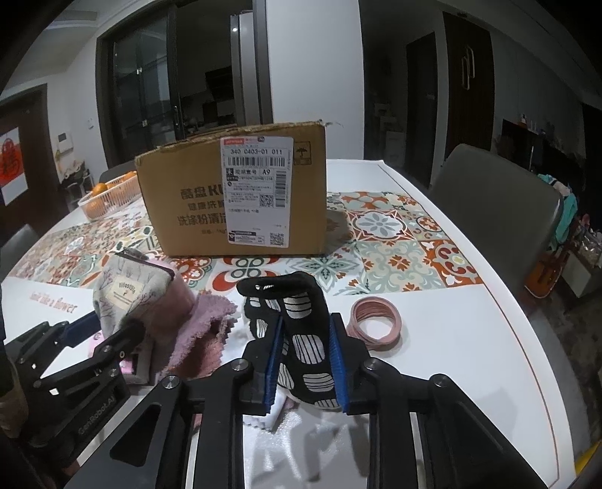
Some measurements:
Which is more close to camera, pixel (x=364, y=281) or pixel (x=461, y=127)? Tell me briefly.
pixel (x=364, y=281)
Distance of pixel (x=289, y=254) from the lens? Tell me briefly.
284 mm from the camera.
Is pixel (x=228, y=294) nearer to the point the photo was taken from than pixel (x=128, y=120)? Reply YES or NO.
YES
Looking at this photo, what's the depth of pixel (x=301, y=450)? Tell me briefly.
Roughly 112 mm from the viewpoint.
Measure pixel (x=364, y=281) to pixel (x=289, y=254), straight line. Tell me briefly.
approx 97 mm
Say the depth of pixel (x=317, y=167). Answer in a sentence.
Its depth is about 211 mm.
